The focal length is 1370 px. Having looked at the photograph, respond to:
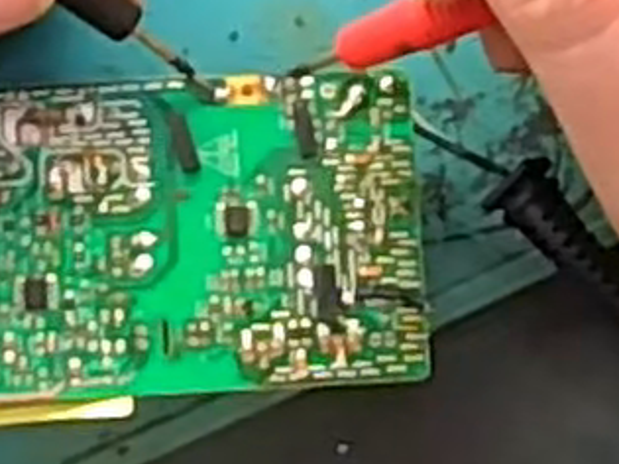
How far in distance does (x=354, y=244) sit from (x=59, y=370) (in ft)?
0.185

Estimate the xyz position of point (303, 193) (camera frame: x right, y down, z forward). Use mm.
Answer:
(-1, -7, 247)

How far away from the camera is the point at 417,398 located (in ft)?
0.885

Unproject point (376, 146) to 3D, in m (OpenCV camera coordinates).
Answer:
(0.012, -0.015, 0.247)

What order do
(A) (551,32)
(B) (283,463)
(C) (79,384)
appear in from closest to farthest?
(A) (551,32), (C) (79,384), (B) (283,463)

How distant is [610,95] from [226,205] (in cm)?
8.3

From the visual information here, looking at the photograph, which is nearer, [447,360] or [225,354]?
[225,354]

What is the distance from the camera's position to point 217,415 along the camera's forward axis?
0.871 feet

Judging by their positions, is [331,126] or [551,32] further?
[331,126]

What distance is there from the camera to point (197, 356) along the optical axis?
24.3 centimetres

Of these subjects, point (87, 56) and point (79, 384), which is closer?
point (79, 384)

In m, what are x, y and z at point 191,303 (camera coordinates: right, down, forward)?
(-0.021, 0.013, 0.245)

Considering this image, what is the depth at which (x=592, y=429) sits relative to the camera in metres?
0.267

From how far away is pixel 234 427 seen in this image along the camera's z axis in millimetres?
267

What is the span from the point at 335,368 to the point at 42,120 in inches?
2.71

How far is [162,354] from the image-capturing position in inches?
9.61

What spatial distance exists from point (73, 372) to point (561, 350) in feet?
0.309

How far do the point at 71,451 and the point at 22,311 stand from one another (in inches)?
1.41

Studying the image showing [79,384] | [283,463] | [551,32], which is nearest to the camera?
[551,32]

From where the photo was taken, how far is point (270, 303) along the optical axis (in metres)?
0.244

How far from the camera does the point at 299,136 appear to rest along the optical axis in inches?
9.75

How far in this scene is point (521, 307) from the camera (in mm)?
269
